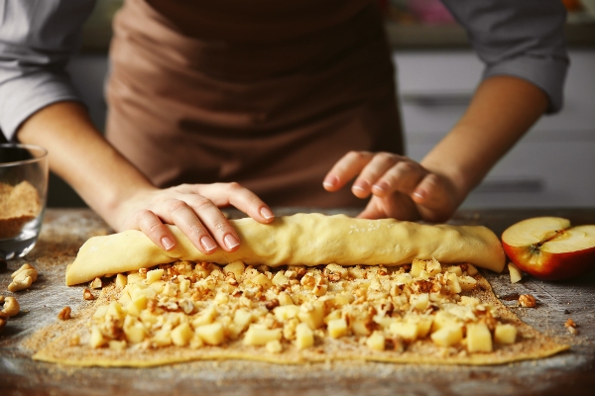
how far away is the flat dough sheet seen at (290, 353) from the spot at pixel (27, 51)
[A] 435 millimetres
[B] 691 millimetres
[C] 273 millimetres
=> [A]
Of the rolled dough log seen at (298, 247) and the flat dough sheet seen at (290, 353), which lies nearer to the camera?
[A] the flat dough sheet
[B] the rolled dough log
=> [A]
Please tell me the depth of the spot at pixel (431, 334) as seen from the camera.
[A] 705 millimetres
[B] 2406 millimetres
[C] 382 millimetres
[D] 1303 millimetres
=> [A]
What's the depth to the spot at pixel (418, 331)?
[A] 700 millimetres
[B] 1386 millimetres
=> [A]
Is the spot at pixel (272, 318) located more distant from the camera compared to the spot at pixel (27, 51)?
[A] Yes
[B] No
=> [B]
